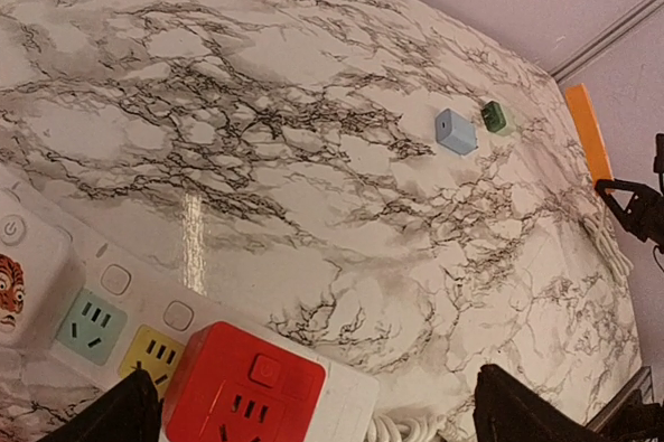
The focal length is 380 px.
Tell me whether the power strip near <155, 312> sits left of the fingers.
Yes.
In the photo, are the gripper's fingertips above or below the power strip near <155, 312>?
Below.
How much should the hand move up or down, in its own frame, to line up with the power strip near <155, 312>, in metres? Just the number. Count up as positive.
-0.053
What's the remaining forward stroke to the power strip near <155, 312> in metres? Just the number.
0.088
